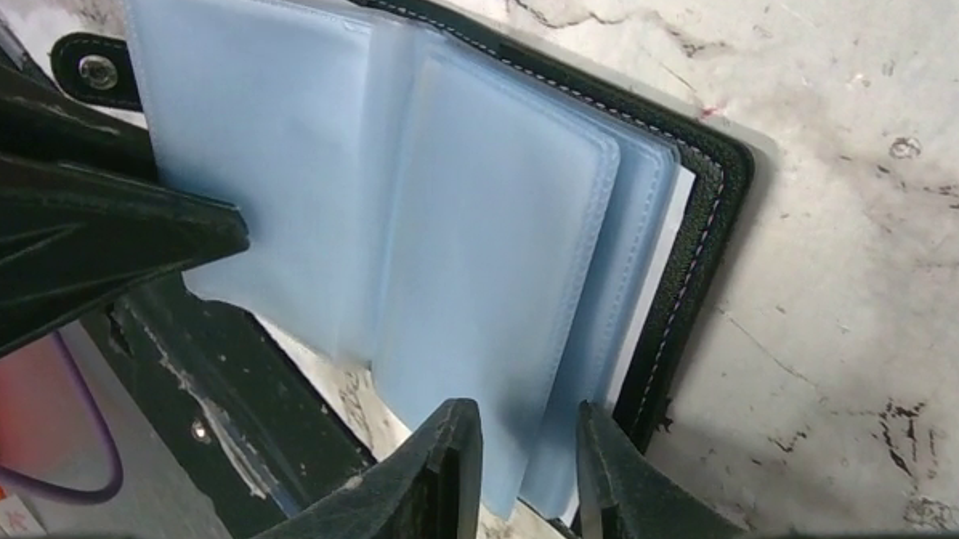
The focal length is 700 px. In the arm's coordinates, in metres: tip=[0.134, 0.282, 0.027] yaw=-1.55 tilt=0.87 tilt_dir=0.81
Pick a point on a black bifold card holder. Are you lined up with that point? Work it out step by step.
Black bifold card holder: pixel (488, 206)
Going straight down, the gripper lands at: (534, 411)
Gap right in the picture: about -0.011 m
Gap up in the picture: about 0.044 m
Picture right, in the arm's axes = (cos(yaw), sin(yaw)) = (cos(-1.55), sin(-1.55)) = (0.021, -1.000)
Picture up, in the arm's axes = (-sin(yaw), cos(yaw)) = (1.000, 0.021)
Move = gap right * picture right + gap up * picture up = -0.011 * (0.021, -1.000) + 0.044 * (1.000, 0.021) = (0.044, 0.012) m
New position = tip + move = (0.134, 0.282) + (0.044, 0.012) = (0.178, 0.294) m
Distance to move = sqrt(0.044^2 + 0.012^2) = 0.046 m
Lined up (within 0.02 m)? 0.046 >= 0.02, so no
